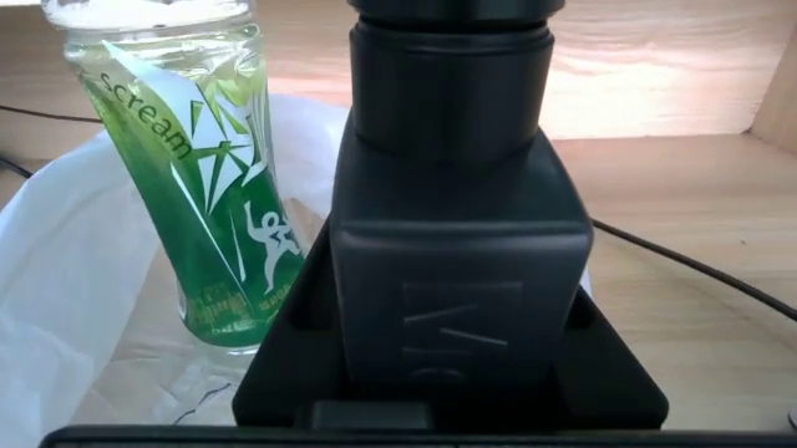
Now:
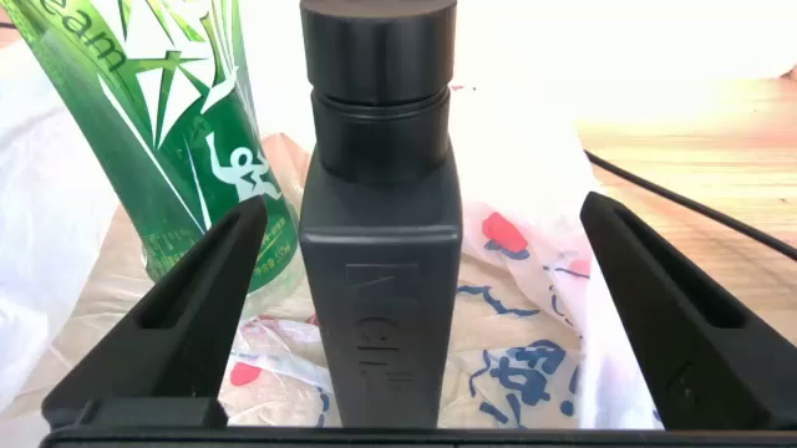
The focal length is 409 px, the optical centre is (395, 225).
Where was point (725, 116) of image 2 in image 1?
[688, 170]
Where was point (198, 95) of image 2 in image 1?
[240, 172]
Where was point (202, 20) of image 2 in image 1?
[247, 118]
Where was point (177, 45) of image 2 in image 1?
[228, 137]
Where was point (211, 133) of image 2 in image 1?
[248, 202]
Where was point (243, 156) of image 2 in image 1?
[271, 218]
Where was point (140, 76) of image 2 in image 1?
[200, 161]
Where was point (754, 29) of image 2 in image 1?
[704, 95]
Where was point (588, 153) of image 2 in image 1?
hidden
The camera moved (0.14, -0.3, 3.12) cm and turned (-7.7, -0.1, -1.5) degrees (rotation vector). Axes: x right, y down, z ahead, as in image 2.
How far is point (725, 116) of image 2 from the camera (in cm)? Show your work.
Match in image 1: (688, 170)
Lens distortion: small
With the camera's turn undone = (688, 170) rotated by (7.7, 0.1, 1.5) degrees = (699, 121)
Parallax in x = 699 - 725 = -26 px
Pixels from centre = 699 - 395 = 304 px
Depth = (focal length * move right - pixels from centre * move ahead) / parallax = (409 * 0.14 - 304 * 3.12) / (-26) = (57.26 - 948.48) / (-26) = -891.22 / (-26) = 34.3 cm
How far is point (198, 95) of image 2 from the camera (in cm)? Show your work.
Match in image 1: (240, 172)
Lens distortion: small
With the camera's turn undone = (240, 172) rotated by (7.7, 0.1, 1.5) degrees = (239, 111)
Parallax in x = 239 - 198 = 41 px
Pixels from centre = 239 - 395 = -156 px
Depth = (focal length * move right - pixels from centre * move ahead) / parallax = (409 * 0.14 - (-156) * 3.12) / 41 = (57.26 - (-486.72)) / 41 = 543.98 / 41 = 13.3 cm
